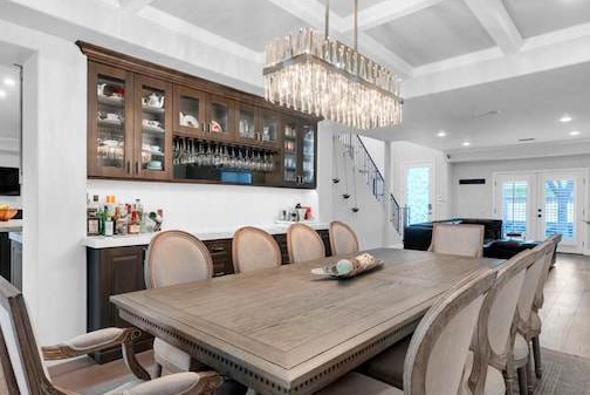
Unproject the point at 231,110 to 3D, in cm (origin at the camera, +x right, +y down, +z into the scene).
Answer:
(-71, -95, 407)

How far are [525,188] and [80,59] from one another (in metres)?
10.6

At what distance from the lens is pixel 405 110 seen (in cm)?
522

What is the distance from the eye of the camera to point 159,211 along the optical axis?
143 inches

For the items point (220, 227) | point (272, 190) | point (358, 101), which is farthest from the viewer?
point (272, 190)

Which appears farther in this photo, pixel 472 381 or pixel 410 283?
pixel 410 283

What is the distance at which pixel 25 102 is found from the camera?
283cm

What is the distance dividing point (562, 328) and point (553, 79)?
2.45 metres

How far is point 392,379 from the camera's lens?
5.69ft

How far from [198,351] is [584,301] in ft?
17.4

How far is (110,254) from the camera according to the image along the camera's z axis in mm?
2784

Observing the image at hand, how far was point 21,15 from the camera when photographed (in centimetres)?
239

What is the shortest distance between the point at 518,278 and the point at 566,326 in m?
2.96

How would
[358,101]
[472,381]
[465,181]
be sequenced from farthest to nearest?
1. [465,181]
2. [358,101]
3. [472,381]

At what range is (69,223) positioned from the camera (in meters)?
2.80

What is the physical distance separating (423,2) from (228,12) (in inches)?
58.5

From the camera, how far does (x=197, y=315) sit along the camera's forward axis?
1.49m

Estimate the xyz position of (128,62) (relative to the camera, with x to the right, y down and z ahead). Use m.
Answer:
(-1.44, -1.16, 3.12)

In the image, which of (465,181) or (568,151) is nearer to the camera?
(568,151)

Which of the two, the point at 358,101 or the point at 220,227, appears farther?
the point at 220,227

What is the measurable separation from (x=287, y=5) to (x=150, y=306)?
230 centimetres

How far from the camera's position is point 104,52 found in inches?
117

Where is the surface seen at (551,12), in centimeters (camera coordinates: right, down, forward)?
(206, -149, 323)
